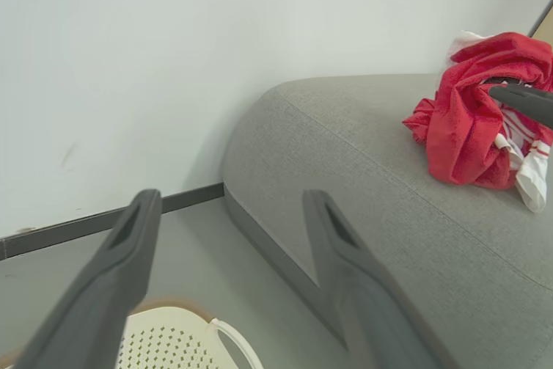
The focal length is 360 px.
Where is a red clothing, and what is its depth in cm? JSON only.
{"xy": [456, 121], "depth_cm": 42.5}
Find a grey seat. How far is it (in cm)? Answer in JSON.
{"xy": [495, 264], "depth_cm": 39.3}
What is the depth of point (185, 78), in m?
0.569
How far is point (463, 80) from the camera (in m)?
0.422
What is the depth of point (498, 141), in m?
0.412
